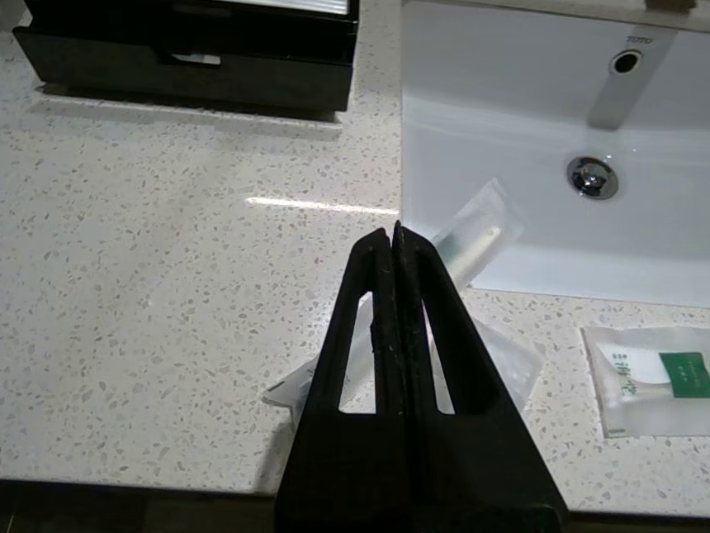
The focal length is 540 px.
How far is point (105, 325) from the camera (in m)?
0.308
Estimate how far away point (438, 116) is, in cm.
57.4
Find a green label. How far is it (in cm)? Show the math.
Position in the image: (686, 368)
Edge pixels: (680, 353), (696, 398)
Size in pixels = sqrt((696 - 680)**2 + (398 - 353)**2) = 48 px
Actual size ~ 2.7 cm
Depth = focal length * actual size / size in pixels = 540 * 2.7 / 48 = 30.4 cm
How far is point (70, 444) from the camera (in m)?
0.280
